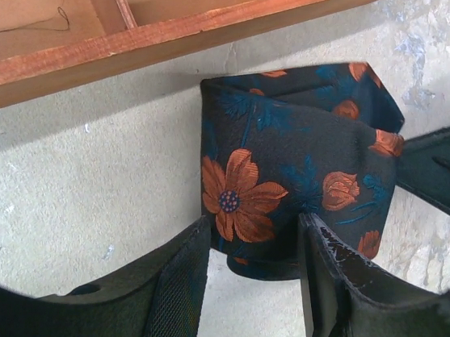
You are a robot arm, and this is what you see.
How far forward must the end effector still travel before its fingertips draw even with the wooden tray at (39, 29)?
56 millimeters forward.
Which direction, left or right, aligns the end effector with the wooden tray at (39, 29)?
Pretty sure it's left.
